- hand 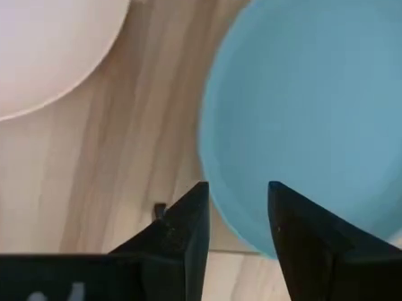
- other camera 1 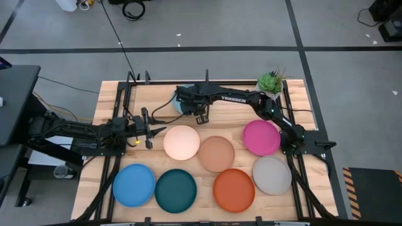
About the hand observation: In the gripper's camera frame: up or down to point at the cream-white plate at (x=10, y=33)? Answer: up
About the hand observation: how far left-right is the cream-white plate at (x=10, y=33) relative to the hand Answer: 0.128 m to the left
